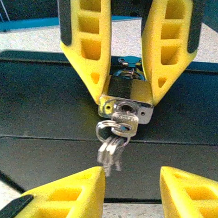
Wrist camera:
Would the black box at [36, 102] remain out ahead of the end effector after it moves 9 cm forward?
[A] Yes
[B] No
B
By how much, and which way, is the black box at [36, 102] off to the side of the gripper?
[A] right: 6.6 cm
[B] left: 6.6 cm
B
